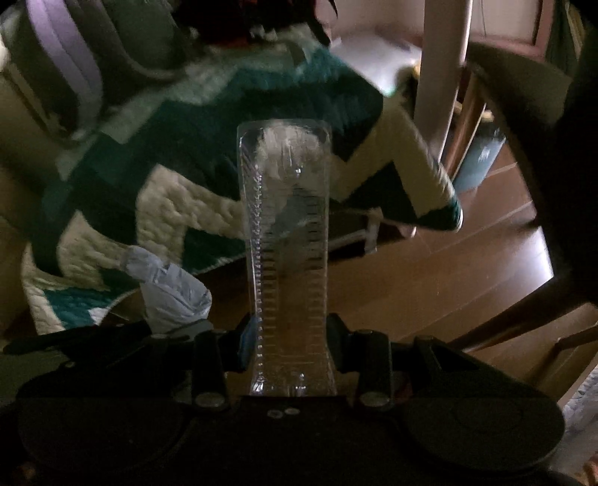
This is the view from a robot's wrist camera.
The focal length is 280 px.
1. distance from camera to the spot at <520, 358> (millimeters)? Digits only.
446
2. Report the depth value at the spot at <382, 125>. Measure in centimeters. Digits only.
29.9
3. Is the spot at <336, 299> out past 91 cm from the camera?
no
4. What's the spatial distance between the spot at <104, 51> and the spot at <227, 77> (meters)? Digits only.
0.238
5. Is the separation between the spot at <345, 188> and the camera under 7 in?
no
